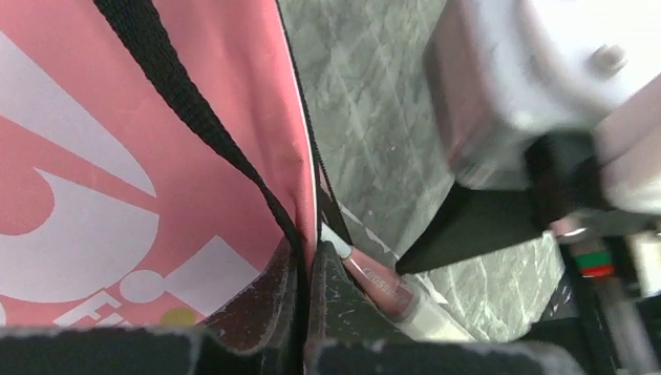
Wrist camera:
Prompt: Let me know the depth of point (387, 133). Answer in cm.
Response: 24 cm.

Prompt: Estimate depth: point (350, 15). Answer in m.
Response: 0.22 m.

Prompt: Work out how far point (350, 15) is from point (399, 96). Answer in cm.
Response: 5 cm.

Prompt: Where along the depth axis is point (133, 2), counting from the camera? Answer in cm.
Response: 16 cm.

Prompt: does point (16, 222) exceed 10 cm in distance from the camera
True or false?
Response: True.

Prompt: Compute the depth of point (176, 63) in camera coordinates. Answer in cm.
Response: 17 cm.

